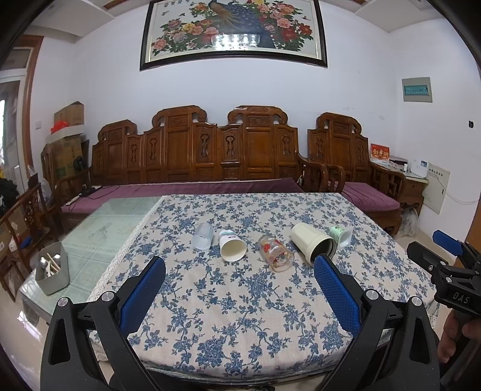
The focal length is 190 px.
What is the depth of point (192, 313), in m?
0.33
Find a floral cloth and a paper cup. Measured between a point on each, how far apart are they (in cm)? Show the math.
Floral cloth: at (219, 321), depth ~ 31.8 cm
Paper cup: at (233, 246), depth ~ 48.4 cm
Offset across the image ~ 12.5 cm
Depth offset = 48.4 - 31.8 = 16.6 cm
Total distance = sqrt(offset across the image**2 + depth offset**2) = sqrt(12.5**2 + 16.6**2) = 20.8 cm
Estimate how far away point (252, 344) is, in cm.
26.8
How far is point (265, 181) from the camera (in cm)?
150.1
